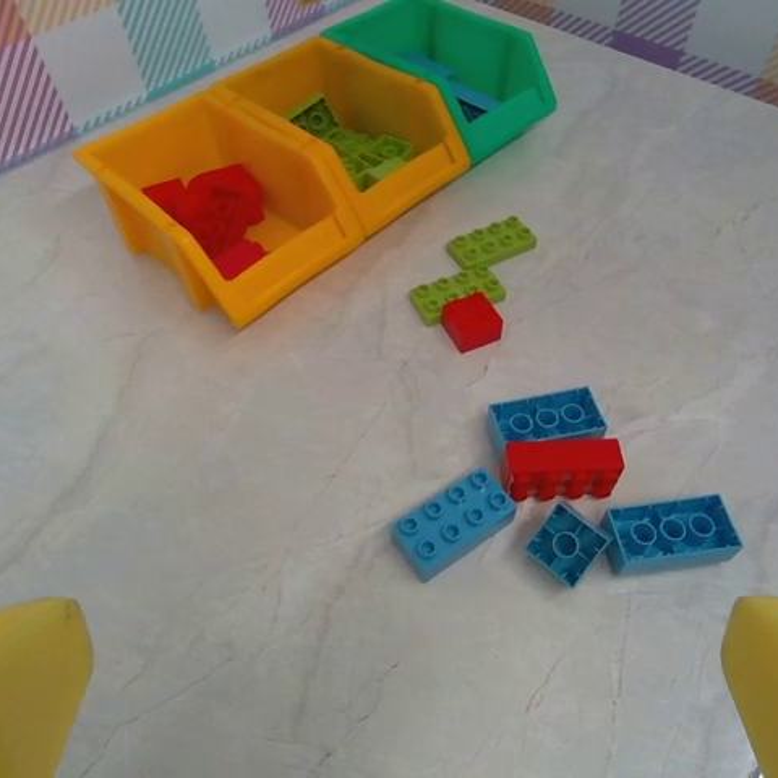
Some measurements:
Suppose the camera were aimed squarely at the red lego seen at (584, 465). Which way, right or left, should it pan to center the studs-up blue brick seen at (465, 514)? left
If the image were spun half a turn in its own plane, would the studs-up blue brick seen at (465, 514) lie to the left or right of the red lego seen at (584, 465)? right
